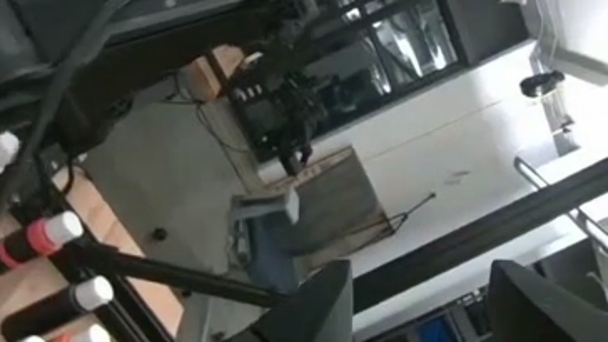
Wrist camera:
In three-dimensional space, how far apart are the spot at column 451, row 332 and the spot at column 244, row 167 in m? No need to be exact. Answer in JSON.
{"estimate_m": 2.5}
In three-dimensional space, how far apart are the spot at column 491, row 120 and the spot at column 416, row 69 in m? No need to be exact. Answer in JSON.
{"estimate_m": 0.9}
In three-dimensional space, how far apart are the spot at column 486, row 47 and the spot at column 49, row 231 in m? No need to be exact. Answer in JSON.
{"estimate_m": 4.8}
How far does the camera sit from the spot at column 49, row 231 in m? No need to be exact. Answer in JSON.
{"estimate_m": 0.5}
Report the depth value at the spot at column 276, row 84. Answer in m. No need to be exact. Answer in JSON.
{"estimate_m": 2.3}
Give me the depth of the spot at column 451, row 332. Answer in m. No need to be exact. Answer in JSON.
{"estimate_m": 5.0}
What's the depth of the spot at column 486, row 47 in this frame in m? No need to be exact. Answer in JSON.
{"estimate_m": 4.8}
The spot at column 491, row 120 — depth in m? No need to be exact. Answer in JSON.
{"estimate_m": 4.9}
